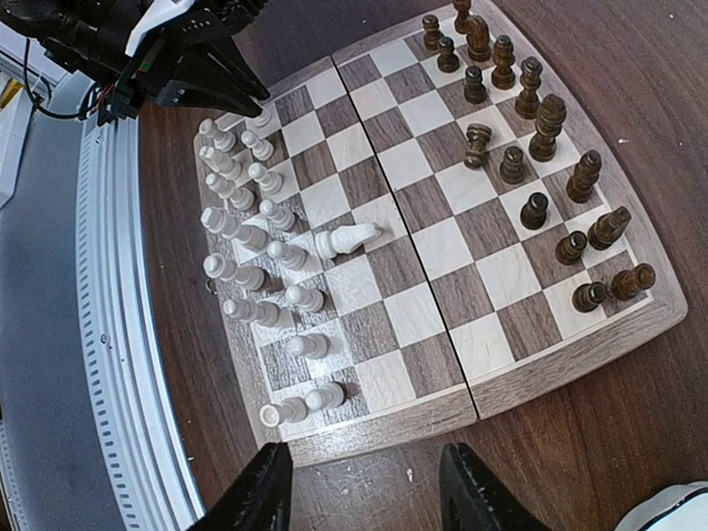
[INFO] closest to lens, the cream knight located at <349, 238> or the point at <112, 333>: the cream knight located at <349, 238>
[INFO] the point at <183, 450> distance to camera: 27cm
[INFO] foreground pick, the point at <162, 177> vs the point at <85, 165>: the point at <162, 177>
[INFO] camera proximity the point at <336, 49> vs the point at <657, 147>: the point at <657, 147>
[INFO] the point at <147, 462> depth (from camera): 28cm
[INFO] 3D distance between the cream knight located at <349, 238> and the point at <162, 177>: 25cm
